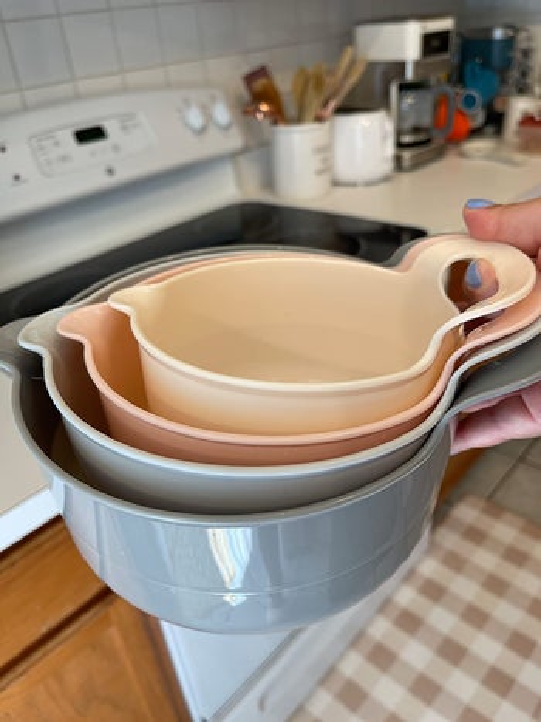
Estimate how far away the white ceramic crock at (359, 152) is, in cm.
115.5
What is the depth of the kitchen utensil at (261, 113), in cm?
109.4
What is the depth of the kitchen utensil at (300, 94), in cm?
109.0
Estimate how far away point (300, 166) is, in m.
1.123
